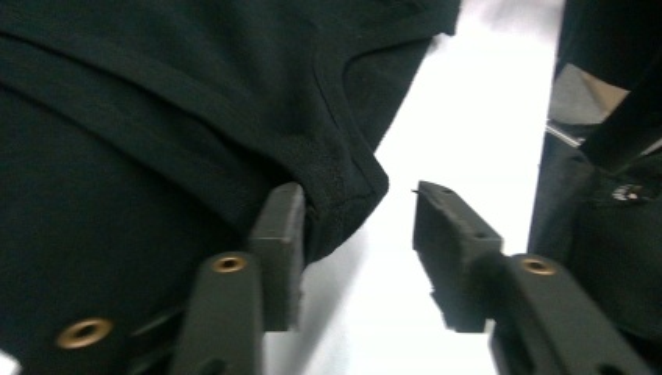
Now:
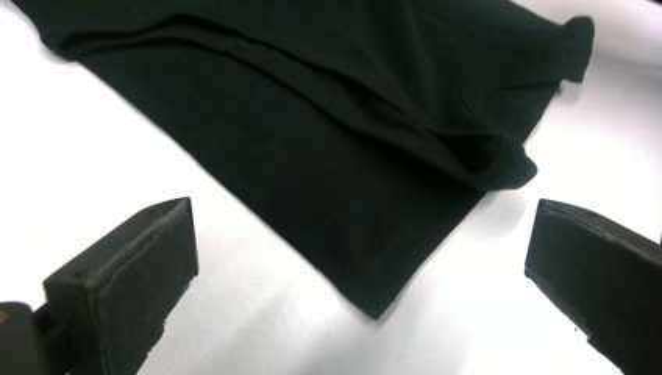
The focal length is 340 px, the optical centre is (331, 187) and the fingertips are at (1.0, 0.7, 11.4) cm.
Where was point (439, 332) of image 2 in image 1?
out of view
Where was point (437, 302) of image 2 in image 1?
out of view
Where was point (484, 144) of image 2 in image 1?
[306, 175]
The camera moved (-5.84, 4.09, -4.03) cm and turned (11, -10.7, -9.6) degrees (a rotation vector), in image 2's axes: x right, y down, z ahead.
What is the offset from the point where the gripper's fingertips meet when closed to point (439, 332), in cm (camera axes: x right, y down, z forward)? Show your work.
Match in image 1: out of view, so can't triangulate
Estimated depth ≈ 13.5 cm
Right of the camera = (x - centre x) * depth / focal length = (439 - 331) * 13.5 / 340 = 4.3 cm
Down from the camera = (y - centre y) * depth / focal length = (332 - 187) * 13.5 / 340 = 5.8 cm
From the fingertips = (right, down, depth) - fingertips = (4.3, 5.8, 13.5) - (1.0, 0.7, 11.4) = (3.3, 5.1, 2.1) cm
Between the fingers? no
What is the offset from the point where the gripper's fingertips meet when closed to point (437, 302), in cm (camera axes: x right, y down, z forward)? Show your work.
Match in image 1: out of view, so can't triangulate
Estimated depth ≈ 14.3 cm
Right of the camera = (x - centre x) * depth / focal length = (437 - 331) * 14.3 / 340 = 4.5 cm
Down from the camera = (y - centre y) * depth / focal length = (302 - 187) * 14.3 / 340 = 4.8 cm
From the fingertips = (right, down, depth) - fingertips = (4.5, 4.8, 14.3) - (1.0, 0.7, 11.4) = (3.5, 4.1, 2.9) cm
Between the fingers? no
